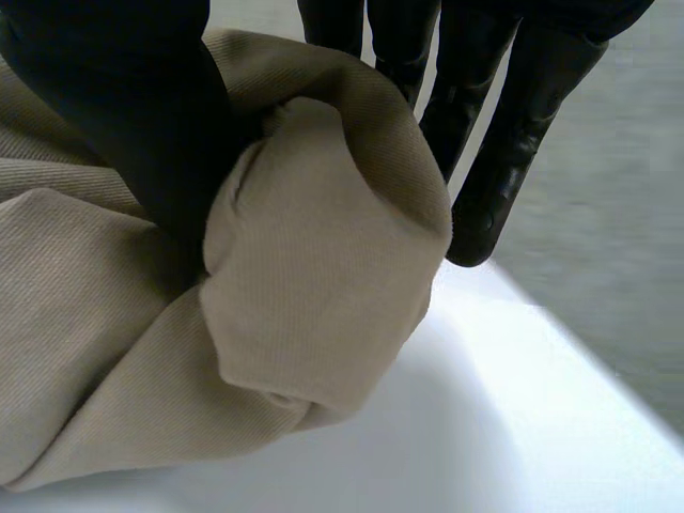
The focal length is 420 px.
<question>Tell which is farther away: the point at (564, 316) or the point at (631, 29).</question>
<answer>It would be the point at (564, 316).</answer>
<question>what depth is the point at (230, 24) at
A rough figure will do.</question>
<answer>Looks like 17 inches.</answer>
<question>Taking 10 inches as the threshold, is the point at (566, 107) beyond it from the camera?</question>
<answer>yep</answer>
